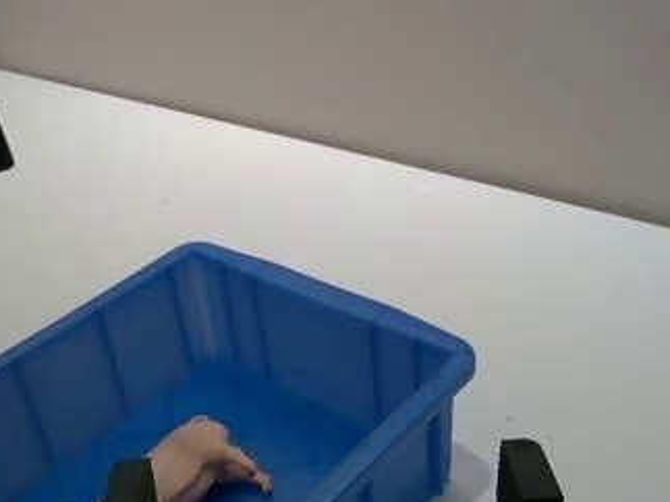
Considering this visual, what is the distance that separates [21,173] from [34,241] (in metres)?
0.120

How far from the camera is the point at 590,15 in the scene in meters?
0.531

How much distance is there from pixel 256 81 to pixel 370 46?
0.125 metres

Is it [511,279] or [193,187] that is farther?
[193,187]

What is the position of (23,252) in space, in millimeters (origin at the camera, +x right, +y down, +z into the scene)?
(-224, 1, 579)

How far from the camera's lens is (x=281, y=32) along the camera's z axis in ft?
2.210

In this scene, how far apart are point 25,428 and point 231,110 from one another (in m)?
0.434

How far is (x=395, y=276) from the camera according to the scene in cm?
51.7

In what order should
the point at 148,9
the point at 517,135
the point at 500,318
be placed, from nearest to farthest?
the point at 500,318 → the point at 517,135 → the point at 148,9

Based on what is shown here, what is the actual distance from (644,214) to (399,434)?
341 millimetres

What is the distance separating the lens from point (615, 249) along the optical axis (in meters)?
0.525

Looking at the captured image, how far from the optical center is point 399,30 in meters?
0.612

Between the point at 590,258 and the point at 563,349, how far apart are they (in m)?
0.093

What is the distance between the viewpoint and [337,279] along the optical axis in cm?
52.3

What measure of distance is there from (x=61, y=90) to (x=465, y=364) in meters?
0.639

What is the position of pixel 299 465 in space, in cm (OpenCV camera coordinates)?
(-1.7, 10.1, 38.2)

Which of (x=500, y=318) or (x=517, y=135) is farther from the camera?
(x=517, y=135)

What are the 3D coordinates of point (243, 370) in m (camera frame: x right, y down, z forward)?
(-0.049, 0.064, 0.437)

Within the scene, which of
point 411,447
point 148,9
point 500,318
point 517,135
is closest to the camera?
point 411,447

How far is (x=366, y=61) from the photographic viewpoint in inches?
25.22

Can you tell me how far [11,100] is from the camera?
2.685ft

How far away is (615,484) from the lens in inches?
14.51
